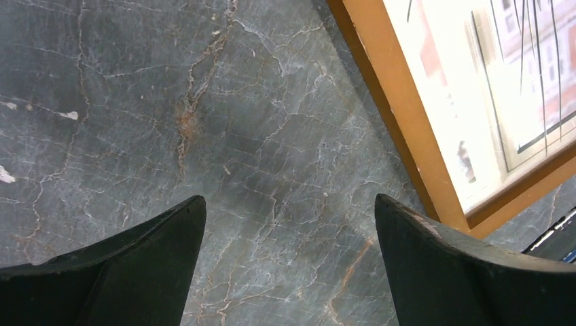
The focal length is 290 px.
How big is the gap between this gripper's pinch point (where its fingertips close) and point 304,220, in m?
0.070

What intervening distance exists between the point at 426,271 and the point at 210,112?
13.2cm

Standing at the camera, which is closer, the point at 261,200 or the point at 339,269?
the point at 261,200

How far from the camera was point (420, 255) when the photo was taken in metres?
0.095

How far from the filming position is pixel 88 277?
63mm

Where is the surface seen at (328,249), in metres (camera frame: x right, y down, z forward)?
(0.028, 0.068, 0.232)

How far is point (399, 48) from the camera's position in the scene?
163 mm

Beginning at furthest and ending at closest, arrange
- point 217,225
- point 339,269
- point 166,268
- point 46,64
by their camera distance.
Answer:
point 339,269, point 217,225, point 46,64, point 166,268

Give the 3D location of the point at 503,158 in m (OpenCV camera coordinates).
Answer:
(0.165, -0.004, 0.227)

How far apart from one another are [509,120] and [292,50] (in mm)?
171

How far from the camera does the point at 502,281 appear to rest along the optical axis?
5.9cm

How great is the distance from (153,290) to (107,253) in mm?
22

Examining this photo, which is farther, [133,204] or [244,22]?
[133,204]

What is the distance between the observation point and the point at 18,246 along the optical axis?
16.7 cm

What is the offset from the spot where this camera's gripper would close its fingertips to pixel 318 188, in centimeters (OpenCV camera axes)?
(2.0, -0.1, 5.8)

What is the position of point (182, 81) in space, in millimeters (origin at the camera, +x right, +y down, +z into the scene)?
(-59, -44, 157)

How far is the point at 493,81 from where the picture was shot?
0.649ft

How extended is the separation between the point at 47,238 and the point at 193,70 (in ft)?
0.429

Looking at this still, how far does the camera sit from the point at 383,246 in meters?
0.134

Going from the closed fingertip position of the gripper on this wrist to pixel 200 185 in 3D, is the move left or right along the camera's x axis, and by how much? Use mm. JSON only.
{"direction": "left", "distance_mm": 56}

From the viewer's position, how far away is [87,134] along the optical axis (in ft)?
0.506

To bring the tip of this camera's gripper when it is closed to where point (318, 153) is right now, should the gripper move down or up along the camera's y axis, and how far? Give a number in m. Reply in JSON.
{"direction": "up", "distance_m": 0.026}

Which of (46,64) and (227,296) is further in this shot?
(227,296)

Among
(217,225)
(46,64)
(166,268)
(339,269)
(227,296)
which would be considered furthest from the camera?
(339,269)

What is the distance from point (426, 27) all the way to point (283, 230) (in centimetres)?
15.9

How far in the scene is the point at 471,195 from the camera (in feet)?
0.766
